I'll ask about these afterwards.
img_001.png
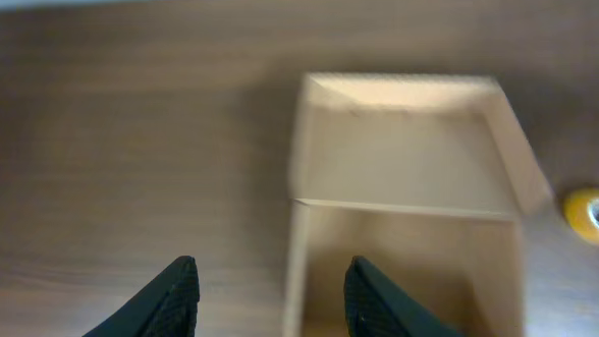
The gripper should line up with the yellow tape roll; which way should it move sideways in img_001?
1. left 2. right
2
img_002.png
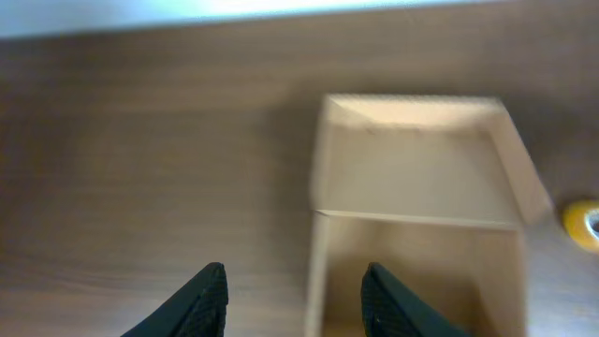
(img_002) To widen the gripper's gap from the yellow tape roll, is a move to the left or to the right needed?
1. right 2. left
2
